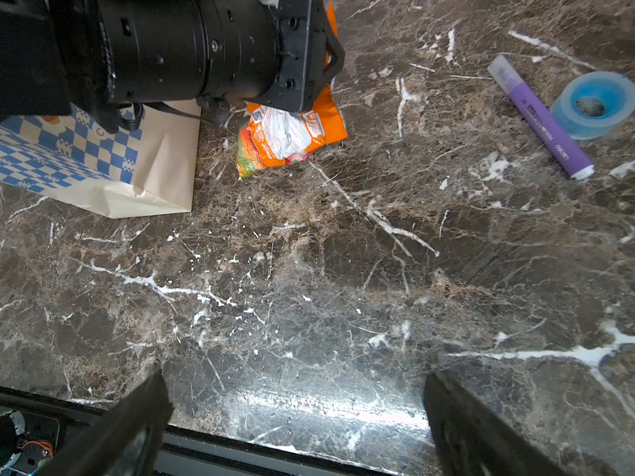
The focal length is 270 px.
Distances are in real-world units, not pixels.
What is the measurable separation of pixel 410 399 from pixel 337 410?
0.070 meters

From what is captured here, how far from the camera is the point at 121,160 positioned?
10.17 inches

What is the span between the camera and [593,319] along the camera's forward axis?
23.2 centimetres

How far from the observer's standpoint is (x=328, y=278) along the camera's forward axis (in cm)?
29.4

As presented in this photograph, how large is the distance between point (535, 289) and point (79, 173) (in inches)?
17.46

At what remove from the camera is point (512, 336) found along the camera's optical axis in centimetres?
24.3

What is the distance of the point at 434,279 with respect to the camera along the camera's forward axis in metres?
0.267

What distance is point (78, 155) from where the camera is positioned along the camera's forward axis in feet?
0.725

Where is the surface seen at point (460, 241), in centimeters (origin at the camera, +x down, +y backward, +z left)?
(0.3, -26.8, -13.6)

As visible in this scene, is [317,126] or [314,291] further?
[314,291]

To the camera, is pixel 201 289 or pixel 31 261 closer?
pixel 201 289

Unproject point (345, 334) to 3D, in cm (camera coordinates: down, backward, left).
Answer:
(9.3, -27.9, -2.8)

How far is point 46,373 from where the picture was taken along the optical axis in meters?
0.381

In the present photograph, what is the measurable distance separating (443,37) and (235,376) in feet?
1.413

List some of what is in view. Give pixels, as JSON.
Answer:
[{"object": "yellow-green packet", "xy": [245, 162]}]

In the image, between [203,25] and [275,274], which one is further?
[275,274]

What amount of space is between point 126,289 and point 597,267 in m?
0.526

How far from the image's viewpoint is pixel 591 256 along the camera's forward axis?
240mm
